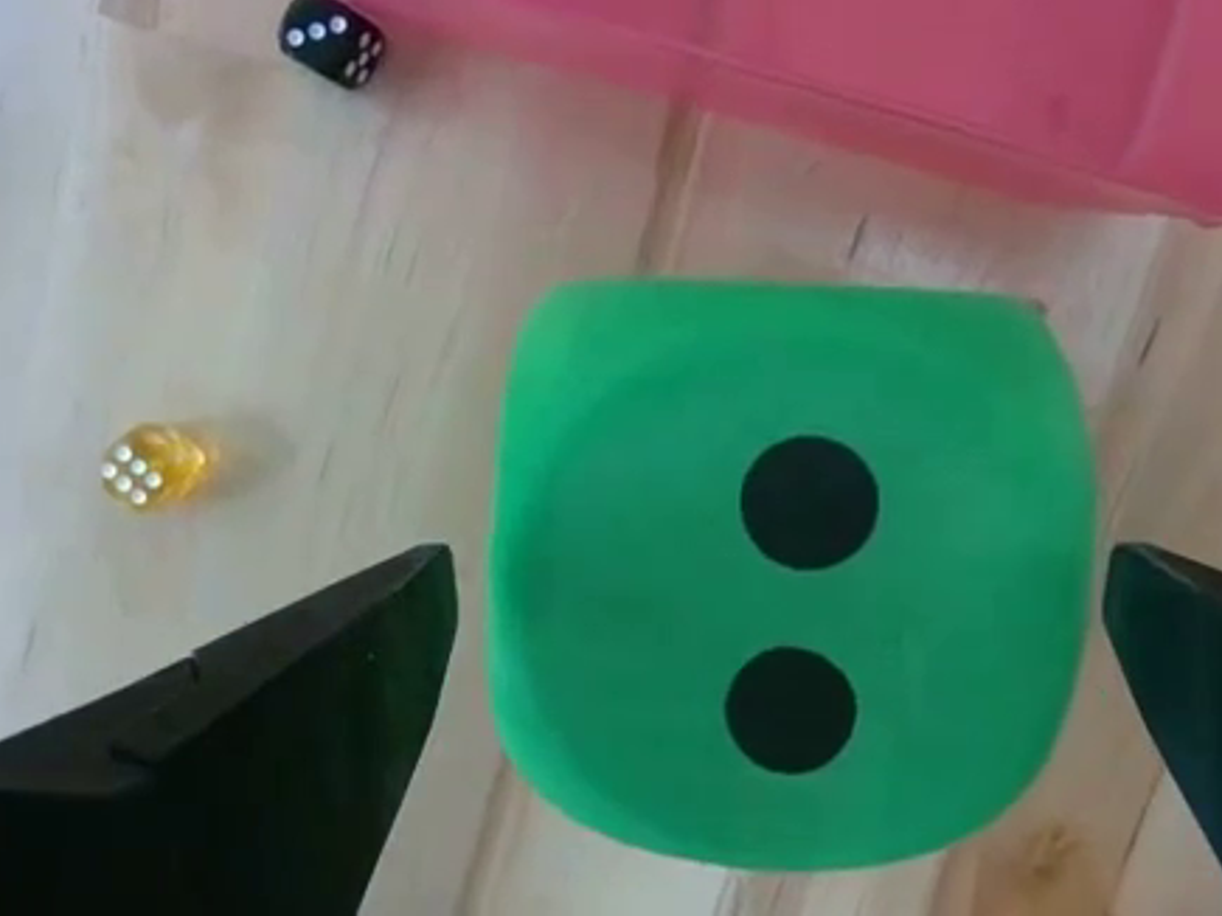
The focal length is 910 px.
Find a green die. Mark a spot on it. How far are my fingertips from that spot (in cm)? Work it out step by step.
Where the fingertips would meet: at (788, 576), depth: about 11.0 cm
Green die: at (790, 571), depth: about 10.6 cm
Forward = object depth - fingertip depth = 10.6 - 11.0 = -0.4 cm
Right of the fingertips: about 0.0 cm
Down from the fingertips: about -0.1 cm
Distance = sqrt(forward^2 + right^2 + down^2) = sqrt((-0.4)^2 + 0.0^2 + (-0.1)^2) = 0.4 cm
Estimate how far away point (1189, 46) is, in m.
0.18
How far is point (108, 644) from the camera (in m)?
0.20
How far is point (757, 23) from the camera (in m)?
0.18
